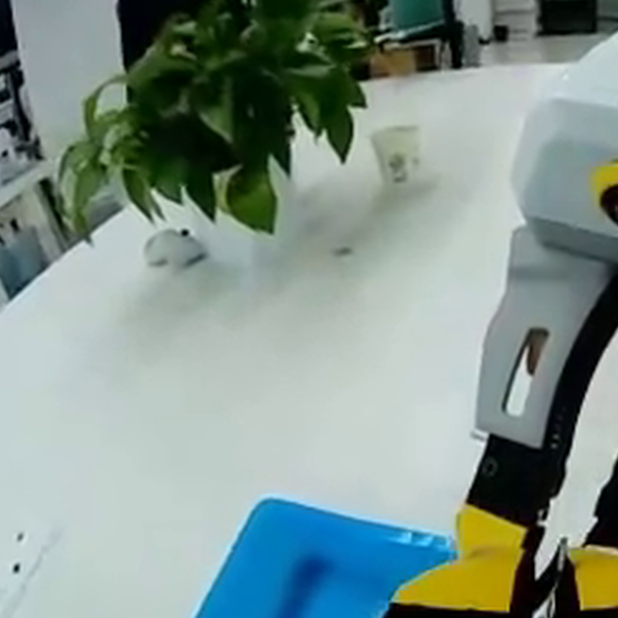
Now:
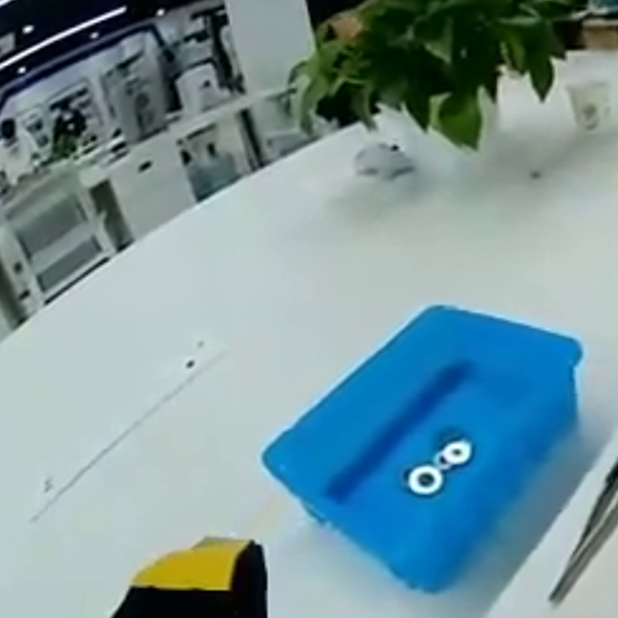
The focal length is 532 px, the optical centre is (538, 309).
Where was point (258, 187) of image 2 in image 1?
[52, 293]
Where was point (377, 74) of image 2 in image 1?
[151, 156]
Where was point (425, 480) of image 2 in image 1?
out of view
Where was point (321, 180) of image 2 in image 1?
[113, 279]
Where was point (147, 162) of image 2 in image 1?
out of view
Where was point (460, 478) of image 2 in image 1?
out of view
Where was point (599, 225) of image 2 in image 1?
[430, 316]
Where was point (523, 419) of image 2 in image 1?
out of view
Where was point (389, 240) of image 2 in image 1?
[192, 364]
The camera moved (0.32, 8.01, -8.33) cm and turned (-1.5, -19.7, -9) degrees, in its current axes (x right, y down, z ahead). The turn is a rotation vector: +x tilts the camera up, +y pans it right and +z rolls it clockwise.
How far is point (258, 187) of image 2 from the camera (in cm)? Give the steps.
Match in image 1: (52, 293)
Lens distortion: too large to triangulate
Depth by eye ≈ 91.3 cm
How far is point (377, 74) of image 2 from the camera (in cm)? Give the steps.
Match in image 1: (151, 156)
Lens distortion: too large to triangulate
Depth by eye ≈ 59.5 cm
